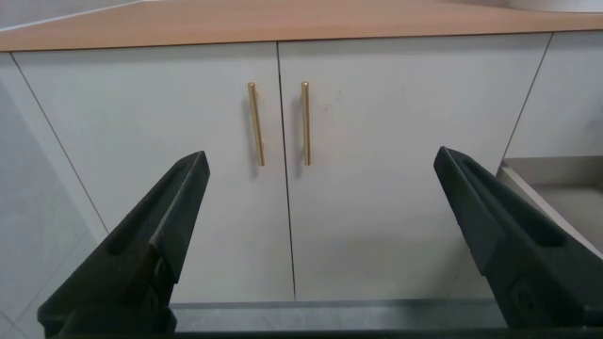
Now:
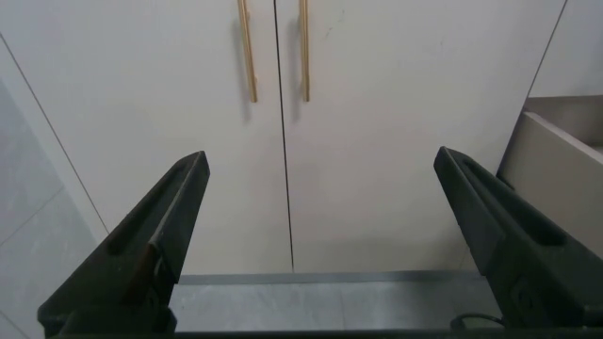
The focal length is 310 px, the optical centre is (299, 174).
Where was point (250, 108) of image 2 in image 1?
[257, 167]
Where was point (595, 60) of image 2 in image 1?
[562, 127]
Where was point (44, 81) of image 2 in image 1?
[75, 145]
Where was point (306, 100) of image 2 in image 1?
[307, 164]
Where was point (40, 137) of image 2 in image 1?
[68, 190]
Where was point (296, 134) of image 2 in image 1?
[298, 187]
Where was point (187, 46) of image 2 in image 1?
[202, 118]
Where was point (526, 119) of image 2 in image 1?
[501, 172]
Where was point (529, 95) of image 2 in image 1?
[505, 153]
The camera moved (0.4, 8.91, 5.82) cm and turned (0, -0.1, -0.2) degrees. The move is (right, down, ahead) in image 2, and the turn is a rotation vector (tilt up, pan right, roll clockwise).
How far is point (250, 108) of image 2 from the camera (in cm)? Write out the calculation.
Match in image 1: (257, 167)
Lens distortion: small
With the camera's turn undone = (257, 167) rotated by (0, 0.1, 0.2) degrees = (258, 167)
Shift in y = 167 − 108 = 59 px
Pixels from centre = 167 − 174 = -7 px
Depth = (focal length × move down − pixels from centre × move ahead) / shift = (310 × 8.91 − (-7) × 5.82) / 59 = (2762.1 − (-40.74)) / 59 = 2802.84 / 59 = 47.5 cm
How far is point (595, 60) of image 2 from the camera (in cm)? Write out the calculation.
Match in image 1: (562, 127)
Lens distortion: small
With the camera's turn undone = (562, 127) rotated by (0, 0.1, 0.2) degrees = (563, 128)
Shift in y = 128 − 60 = 68 px
Pixels from centre = 128 − 174 = -46 px
Depth = (focal length × move down − pixels from centre × move ahead) / shift = (310 × 8.91 − (-46) × 5.82) / 68 = (2762.1 − (-267.72)) / 68 = 3029.82 / 68 = 44.6 cm
